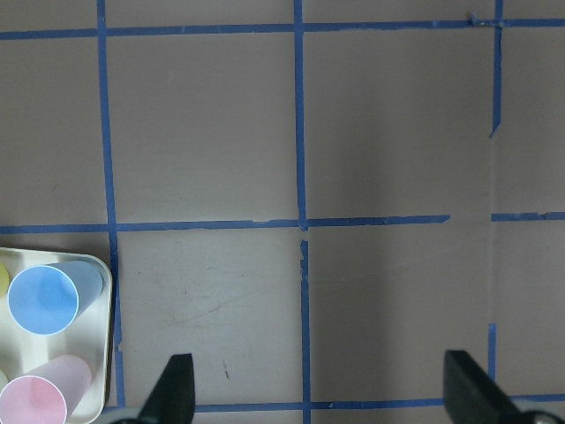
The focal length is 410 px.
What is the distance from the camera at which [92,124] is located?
0.504m

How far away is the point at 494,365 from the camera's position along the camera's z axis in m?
0.530

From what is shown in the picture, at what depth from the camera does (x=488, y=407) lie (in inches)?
4.44

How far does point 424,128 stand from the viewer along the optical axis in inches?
19.97

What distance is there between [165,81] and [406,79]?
29.5 centimetres

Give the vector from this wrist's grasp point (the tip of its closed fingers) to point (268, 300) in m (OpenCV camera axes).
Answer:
(-0.033, 0.054, 0.361)

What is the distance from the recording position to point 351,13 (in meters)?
0.496

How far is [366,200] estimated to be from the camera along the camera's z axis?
513 millimetres

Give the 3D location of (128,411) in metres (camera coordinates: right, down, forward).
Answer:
(-0.203, 0.256, 0.530)

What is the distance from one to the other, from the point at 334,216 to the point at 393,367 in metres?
0.211

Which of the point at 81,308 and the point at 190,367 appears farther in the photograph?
the point at 81,308

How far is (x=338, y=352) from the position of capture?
52.7 centimetres

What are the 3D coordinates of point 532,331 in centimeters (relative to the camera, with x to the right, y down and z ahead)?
(32.0, 15.2, 52.7)

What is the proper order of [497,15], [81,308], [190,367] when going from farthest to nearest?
1. [497,15]
2. [81,308]
3. [190,367]

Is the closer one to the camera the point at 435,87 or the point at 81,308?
the point at 81,308

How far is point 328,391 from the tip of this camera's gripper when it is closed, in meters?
0.412

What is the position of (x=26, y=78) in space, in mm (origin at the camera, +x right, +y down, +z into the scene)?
(-317, -166, 499)

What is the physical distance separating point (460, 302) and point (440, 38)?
331mm

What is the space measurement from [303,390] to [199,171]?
311mm

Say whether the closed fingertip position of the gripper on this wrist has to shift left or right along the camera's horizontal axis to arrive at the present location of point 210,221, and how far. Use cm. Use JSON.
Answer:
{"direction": "left", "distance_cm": 10.6}

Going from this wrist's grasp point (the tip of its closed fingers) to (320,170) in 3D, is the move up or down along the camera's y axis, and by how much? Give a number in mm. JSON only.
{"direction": "up", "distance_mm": 111}

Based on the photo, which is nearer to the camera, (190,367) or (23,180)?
(190,367)

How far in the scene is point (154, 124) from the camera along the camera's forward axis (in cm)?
50.5

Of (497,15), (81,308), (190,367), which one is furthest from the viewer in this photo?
(497,15)

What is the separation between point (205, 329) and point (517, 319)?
402mm

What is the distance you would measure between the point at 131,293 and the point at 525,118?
541 millimetres

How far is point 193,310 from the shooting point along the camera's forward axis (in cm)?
52.2
